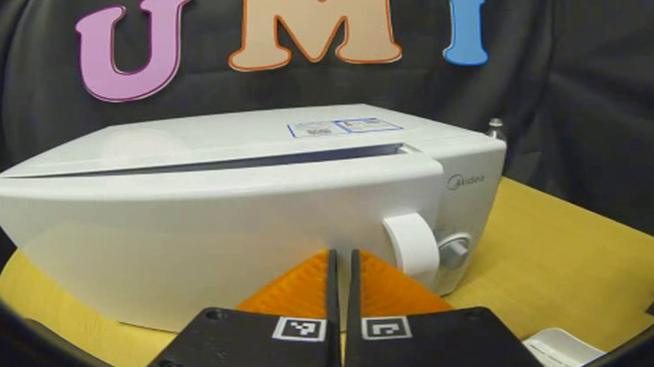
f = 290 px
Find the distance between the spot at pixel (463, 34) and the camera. 55.8 centimeters
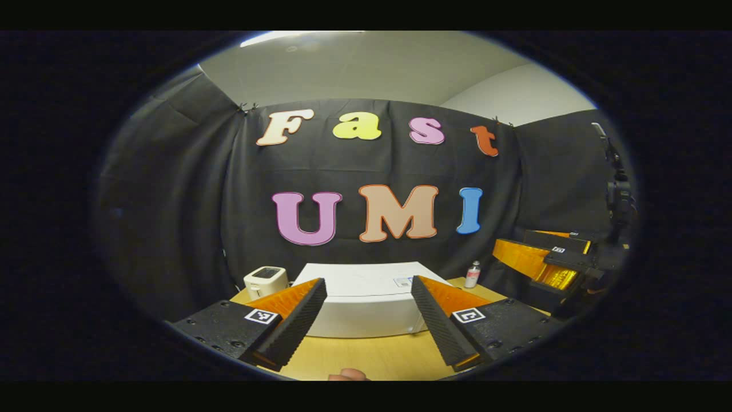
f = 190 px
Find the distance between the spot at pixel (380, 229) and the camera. 77.6 centimeters
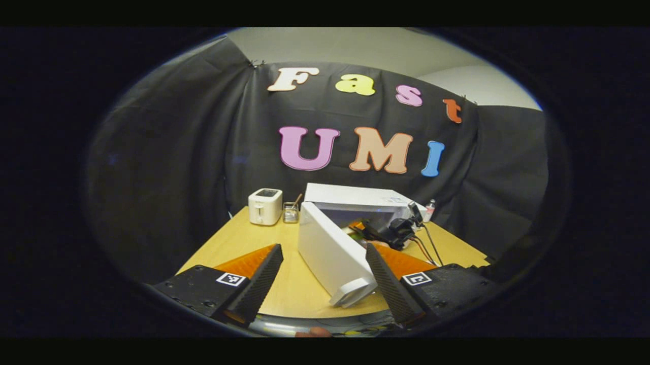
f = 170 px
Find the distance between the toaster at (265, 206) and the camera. 64.0 centimeters
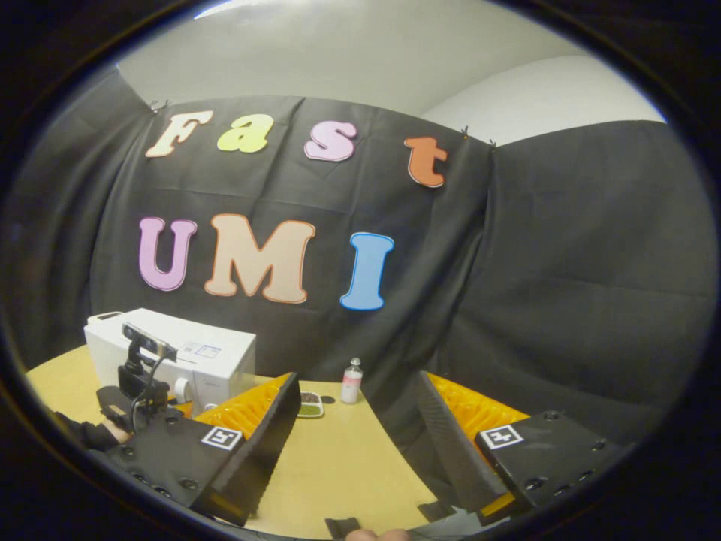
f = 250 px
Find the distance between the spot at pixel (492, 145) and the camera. 85.7 centimeters
